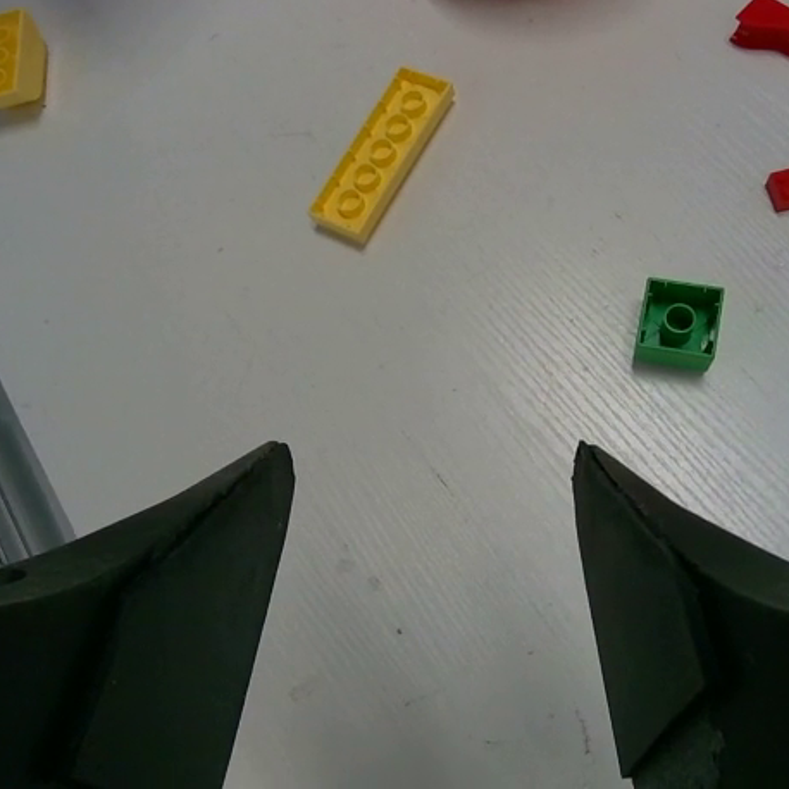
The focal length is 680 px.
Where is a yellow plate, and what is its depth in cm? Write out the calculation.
Pixel: (383, 154)
Opposite edges: (332, 235), (431, 76)
Apparent span = sqrt((431 - 332)^2 + (235 - 76)^2) = 187 px
True span: about 10.0 cm
Distance = focal length * true span / apparent span = 680 * 10.0 / 187 = 36.4 cm
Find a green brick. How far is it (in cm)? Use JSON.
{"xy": [679, 324], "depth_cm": 29.1}
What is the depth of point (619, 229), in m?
0.319
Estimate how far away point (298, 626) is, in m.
0.290
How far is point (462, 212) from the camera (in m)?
0.336
